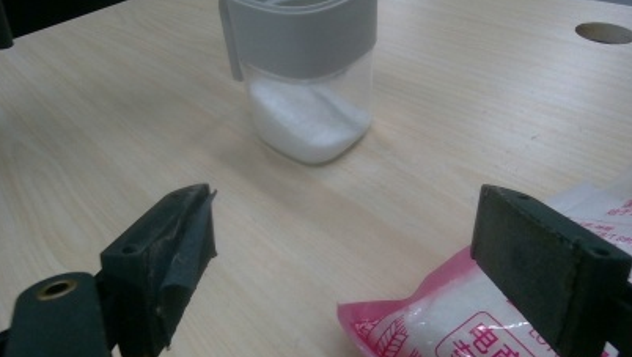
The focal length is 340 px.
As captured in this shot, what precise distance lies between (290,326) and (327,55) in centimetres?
13.6

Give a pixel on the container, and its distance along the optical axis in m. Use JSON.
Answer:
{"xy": [308, 73], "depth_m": 0.181}

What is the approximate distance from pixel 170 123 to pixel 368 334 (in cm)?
22.6

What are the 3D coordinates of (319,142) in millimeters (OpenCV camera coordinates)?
(2, -23, 220)

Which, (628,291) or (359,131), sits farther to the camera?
(359,131)

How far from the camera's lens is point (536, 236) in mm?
74

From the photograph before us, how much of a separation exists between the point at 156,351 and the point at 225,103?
251 millimetres

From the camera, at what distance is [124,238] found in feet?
0.225

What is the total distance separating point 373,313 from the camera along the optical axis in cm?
14.1

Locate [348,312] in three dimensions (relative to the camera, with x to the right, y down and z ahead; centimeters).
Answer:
(1.3, 5.6, 14.2)

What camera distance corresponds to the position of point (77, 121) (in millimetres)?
288

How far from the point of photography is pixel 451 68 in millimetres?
311

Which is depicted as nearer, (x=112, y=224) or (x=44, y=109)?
(x=112, y=224)

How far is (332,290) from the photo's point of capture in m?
0.173

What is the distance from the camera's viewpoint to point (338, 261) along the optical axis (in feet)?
0.602

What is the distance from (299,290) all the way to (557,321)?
0.123 metres

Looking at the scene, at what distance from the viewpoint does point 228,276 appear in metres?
0.181
